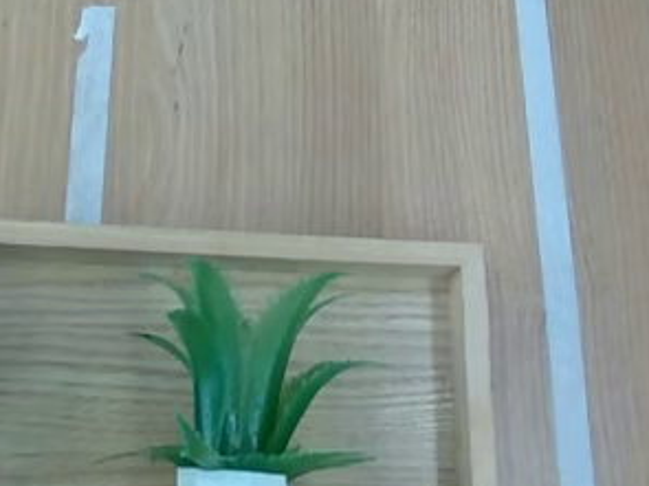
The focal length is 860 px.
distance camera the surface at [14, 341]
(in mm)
About 260 mm

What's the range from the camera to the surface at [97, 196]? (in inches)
About 11.4 in

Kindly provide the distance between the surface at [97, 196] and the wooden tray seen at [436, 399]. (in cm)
About 13.2 cm

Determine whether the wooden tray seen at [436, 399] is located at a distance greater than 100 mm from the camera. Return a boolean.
True

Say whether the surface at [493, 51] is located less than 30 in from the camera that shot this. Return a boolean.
True

